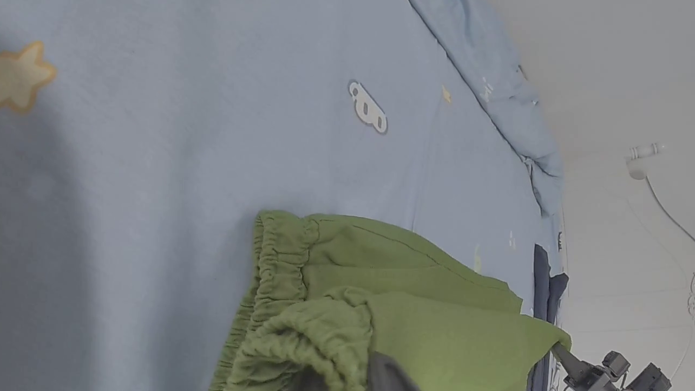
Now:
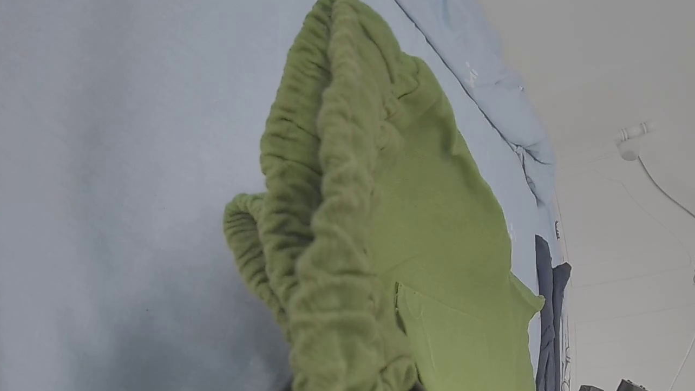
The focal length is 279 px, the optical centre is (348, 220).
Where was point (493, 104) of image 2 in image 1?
[505, 117]
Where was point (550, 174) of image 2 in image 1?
[557, 186]
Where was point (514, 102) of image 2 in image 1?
[526, 116]
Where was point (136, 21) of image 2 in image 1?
[210, 49]
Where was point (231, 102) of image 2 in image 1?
[286, 123]
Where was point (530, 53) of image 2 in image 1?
[549, 64]
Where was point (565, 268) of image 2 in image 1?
[562, 278]
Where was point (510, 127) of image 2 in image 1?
[520, 140]
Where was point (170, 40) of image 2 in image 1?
[238, 68]
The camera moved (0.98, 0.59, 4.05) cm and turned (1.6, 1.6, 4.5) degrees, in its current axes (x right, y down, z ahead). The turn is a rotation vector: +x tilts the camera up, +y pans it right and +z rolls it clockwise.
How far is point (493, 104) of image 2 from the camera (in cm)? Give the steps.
Same point in image 1: (505, 117)
Lens distortion: too large to triangulate
Depth ~ 50.0 cm
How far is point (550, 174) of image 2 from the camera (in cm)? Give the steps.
Same point in image 1: (557, 186)
Lens distortion: too large to triangulate
Depth ~ 75.3 cm
